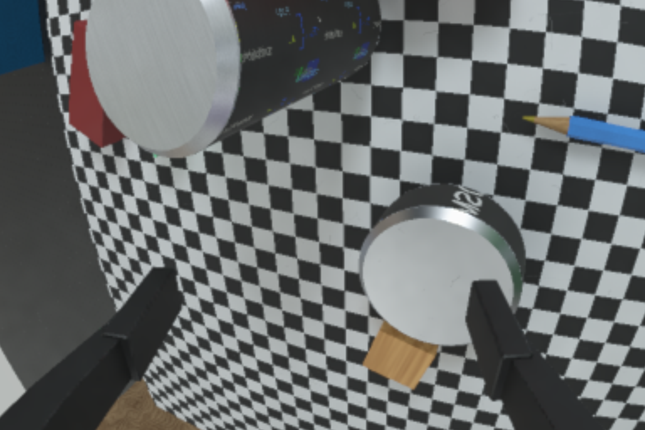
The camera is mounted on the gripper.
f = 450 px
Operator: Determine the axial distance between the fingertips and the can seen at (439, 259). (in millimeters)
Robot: around 71 mm
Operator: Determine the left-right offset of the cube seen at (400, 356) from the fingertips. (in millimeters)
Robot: right by 36 mm
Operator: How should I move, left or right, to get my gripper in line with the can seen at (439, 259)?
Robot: right
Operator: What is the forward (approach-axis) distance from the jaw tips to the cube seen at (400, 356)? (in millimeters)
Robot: around 83 mm
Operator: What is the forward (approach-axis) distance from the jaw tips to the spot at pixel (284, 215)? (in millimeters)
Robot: around 143 mm
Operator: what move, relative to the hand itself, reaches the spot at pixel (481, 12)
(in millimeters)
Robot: right by 67 mm, up by 88 mm and forward by 91 mm
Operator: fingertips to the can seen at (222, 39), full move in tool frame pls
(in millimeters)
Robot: left by 23 mm, up by 77 mm and back by 3 mm
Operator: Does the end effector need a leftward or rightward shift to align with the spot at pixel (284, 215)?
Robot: left
